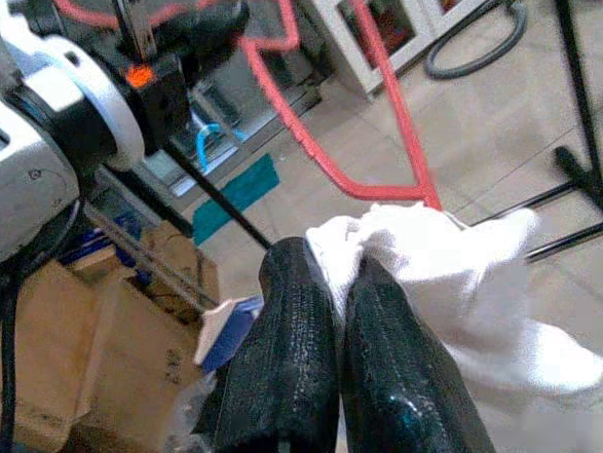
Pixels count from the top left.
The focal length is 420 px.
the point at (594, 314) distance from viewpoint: 76.5 centimeters
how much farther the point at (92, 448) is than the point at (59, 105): 71.2 centimeters
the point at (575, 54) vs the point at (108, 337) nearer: the point at (575, 54)
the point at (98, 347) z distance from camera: 99.9 centimeters
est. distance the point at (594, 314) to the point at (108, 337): 104.5 centimeters
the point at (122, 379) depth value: 96.7 centimeters
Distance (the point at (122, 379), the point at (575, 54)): 113.1 centimeters
